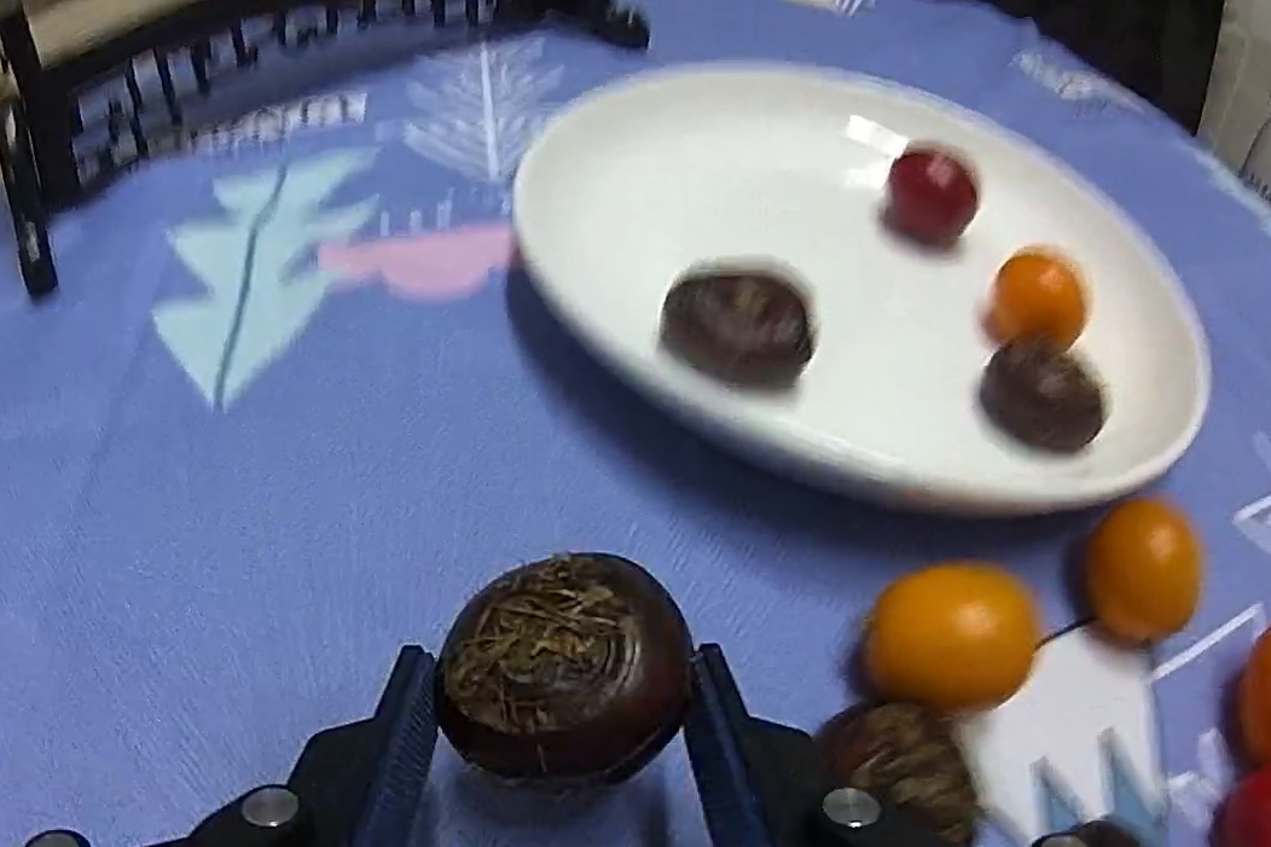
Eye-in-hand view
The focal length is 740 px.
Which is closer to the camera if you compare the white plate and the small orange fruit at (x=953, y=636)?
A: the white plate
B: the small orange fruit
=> B: the small orange fruit
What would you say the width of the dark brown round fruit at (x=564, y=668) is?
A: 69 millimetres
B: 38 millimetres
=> B: 38 millimetres
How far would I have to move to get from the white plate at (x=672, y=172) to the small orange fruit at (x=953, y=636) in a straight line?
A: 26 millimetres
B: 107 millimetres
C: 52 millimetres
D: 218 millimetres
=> D: 218 millimetres
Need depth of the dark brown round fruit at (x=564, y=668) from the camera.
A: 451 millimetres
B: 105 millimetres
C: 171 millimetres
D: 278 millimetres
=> B: 105 millimetres
